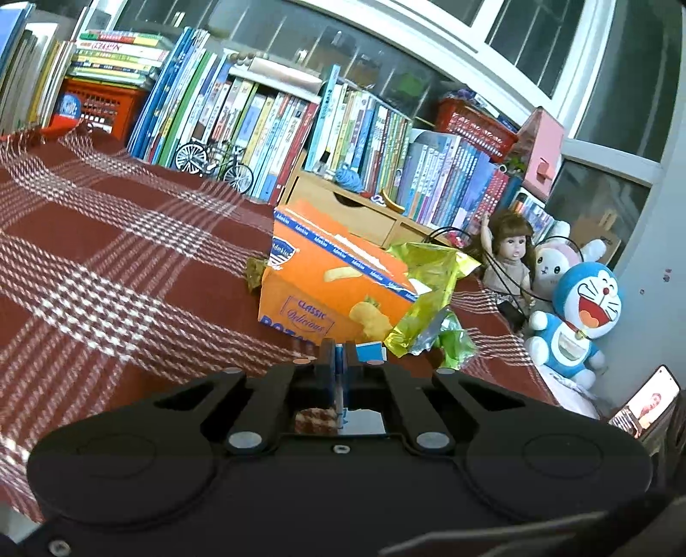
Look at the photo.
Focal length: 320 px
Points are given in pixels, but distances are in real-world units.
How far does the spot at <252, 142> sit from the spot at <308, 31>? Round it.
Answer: 0.43 meters
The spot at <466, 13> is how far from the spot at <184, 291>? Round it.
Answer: 0.97 meters
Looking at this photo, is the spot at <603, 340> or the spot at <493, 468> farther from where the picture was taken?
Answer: the spot at <603, 340>
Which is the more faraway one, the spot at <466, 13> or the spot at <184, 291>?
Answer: the spot at <466, 13>
